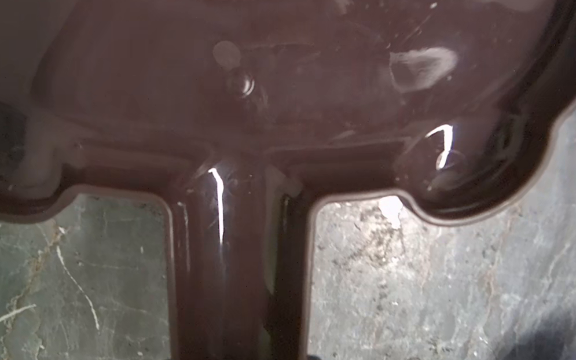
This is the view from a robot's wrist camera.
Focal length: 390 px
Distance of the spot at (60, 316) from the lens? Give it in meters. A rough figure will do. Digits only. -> 0.13
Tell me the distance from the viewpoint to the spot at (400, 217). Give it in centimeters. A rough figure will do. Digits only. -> 13
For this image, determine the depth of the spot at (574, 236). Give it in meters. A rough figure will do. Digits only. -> 0.14
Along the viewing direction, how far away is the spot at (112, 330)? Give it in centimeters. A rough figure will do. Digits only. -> 14
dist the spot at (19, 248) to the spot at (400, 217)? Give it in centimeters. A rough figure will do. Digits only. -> 13
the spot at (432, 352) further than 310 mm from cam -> No
